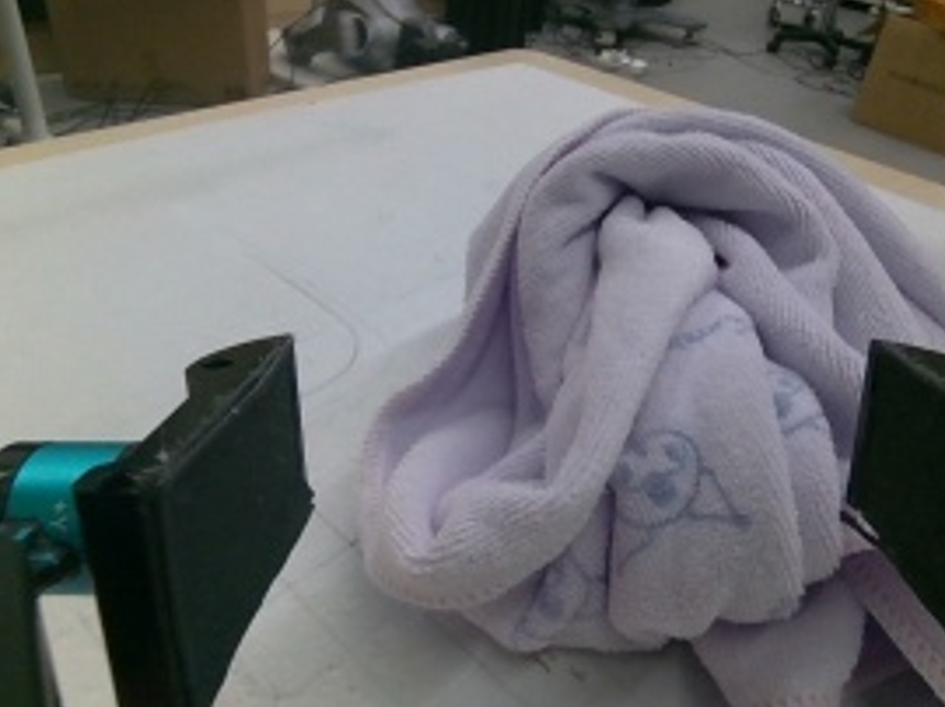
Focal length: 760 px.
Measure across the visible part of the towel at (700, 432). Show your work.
Real span ≈ 14.3 cm
Edges: (562, 648), (858, 186)
Span in the image = √((858 − 562)² + (648 − 186)²) = 549 px
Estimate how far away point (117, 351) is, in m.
0.255
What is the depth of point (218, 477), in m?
0.077
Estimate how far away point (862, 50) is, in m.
3.294
